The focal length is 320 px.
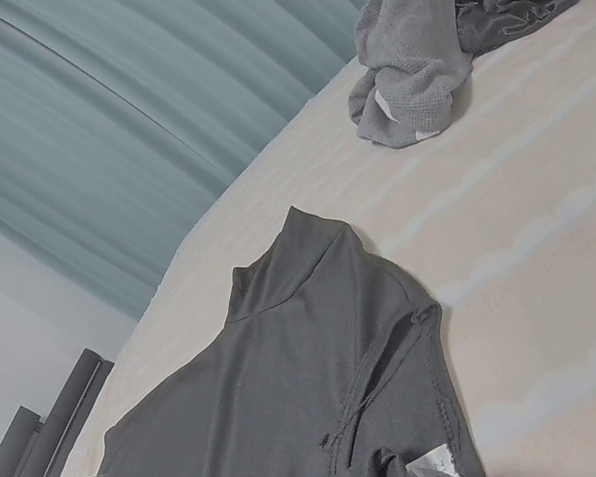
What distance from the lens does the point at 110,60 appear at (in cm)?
136.0

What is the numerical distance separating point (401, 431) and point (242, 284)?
0.991 feet

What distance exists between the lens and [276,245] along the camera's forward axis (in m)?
0.392

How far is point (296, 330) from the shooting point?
0.259 m

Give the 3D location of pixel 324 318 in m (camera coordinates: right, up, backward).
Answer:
(0.021, -0.060, -0.242)

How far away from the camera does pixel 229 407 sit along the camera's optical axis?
250mm

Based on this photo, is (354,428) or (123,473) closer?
(354,428)

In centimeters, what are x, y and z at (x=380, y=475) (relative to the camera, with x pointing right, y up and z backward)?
(4.0, -10.1, -11.6)

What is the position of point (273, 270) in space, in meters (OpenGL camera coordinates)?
(-0.027, -0.035, -0.365)

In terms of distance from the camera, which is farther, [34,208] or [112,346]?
[112,346]

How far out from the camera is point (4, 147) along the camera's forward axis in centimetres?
154.4

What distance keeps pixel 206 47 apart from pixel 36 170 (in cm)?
130.8

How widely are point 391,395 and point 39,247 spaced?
9.064 ft

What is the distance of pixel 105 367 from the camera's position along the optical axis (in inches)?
79.24

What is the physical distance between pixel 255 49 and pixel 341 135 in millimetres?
1079

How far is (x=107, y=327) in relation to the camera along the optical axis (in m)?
2.264

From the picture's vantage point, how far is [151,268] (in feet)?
7.073

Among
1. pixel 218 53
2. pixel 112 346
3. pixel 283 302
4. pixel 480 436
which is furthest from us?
pixel 112 346

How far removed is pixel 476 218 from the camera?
0.647 ft

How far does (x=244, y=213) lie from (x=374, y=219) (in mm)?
512

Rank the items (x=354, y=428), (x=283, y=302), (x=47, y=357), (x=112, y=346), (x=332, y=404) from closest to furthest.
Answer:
(x=354, y=428) → (x=332, y=404) → (x=283, y=302) → (x=47, y=357) → (x=112, y=346)

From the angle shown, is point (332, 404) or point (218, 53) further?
point (218, 53)
